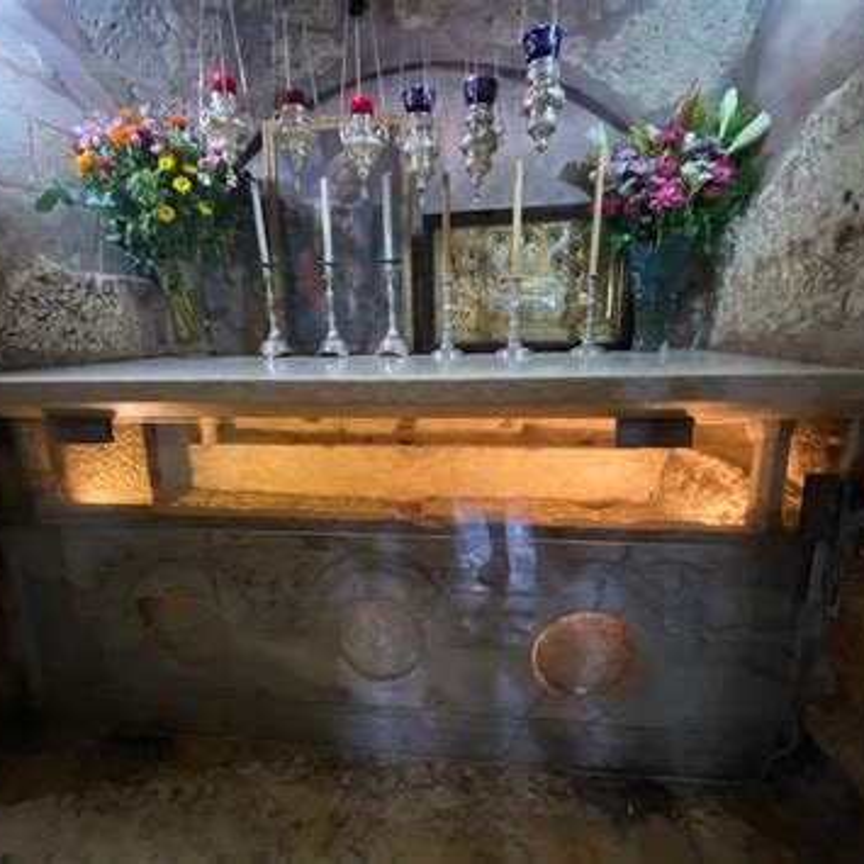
In camera coordinates, the flower bouquet at (x=677, y=198) has a depth of 1.31 m.
In camera coordinates, the glass vase at (x=655, y=288) has a depth of 1.41 m.
In camera coordinates, the candle holder at (x=393, y=327) has a depth of 1.38 m.
In camera coordinates, the hanging oil lamp at (x=543, y=83) has a depth of 1.12 m.
